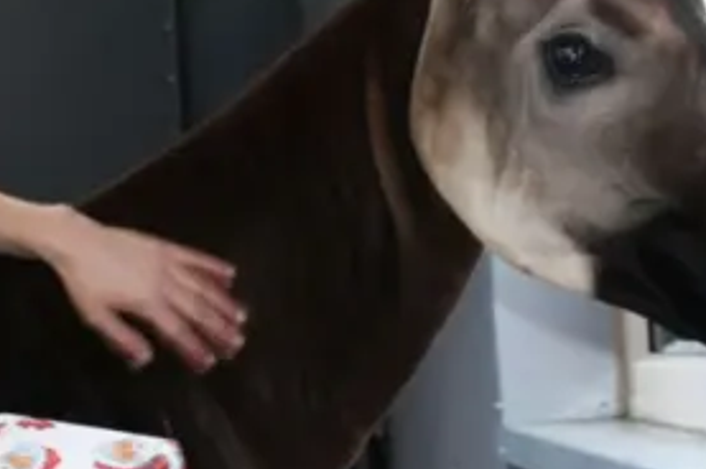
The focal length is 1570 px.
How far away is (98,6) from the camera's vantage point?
3285 millimetres

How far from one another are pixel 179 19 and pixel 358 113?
7.43 feet

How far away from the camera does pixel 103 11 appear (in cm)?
329

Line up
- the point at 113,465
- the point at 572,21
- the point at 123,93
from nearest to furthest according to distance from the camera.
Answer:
1. the point at 113,465
2. the point at 572,21
3. the point at 123,93

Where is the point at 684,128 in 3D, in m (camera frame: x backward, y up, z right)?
(-1.13, 0.07, 0.23)

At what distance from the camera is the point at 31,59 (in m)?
3.28

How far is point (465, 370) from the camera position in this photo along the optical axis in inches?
82.6

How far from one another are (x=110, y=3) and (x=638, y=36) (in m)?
2.27

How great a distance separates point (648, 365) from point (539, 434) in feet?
0.51

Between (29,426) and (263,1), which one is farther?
(263,1)

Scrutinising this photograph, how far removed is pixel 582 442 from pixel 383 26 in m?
0.56

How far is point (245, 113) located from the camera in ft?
4.39

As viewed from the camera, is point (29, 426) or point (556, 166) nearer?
point (29, 426)

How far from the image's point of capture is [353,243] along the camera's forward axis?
4.31 ft

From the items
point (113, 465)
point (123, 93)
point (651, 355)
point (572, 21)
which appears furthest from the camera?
point (123, 93)

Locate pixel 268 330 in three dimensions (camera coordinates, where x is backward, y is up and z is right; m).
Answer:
(-1.31, -0.08, -0.07)

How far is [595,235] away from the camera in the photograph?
1.19 metres

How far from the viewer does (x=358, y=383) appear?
4.38 ft

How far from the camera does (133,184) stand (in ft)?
4.39

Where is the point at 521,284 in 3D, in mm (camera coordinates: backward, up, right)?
(-1827, -56, 191)

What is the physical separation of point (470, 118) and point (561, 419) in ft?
2.25

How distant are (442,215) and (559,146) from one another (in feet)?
0.50
